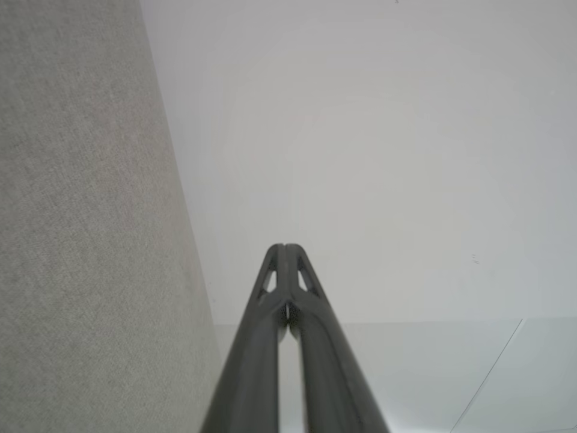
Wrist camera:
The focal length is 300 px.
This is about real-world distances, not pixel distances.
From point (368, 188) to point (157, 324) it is 40.9 centimeters.
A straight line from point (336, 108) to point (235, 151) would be 19.1 centimeters long.
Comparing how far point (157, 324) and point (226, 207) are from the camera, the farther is point (226, 207).
